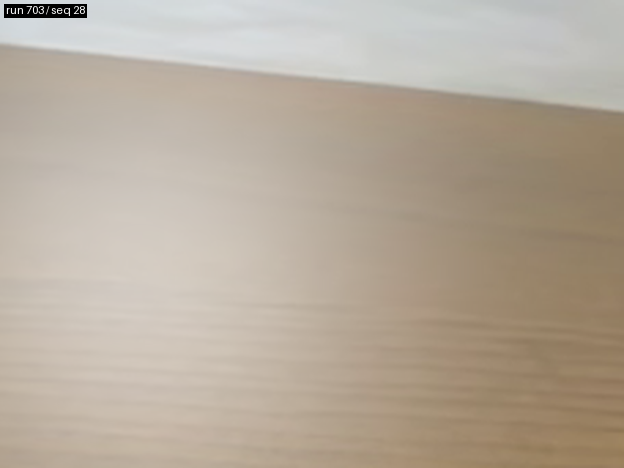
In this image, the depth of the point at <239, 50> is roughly 61.7 cm.
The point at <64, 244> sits 42.0 cm from the camera.
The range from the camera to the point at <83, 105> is 54.3 cm.
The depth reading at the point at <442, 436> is 35.4 cm.
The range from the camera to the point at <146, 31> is 60.7 cm.
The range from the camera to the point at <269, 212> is 47.4 cm.
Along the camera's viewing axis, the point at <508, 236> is 48.8 cm out.
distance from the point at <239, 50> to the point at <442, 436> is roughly 34.9 cm
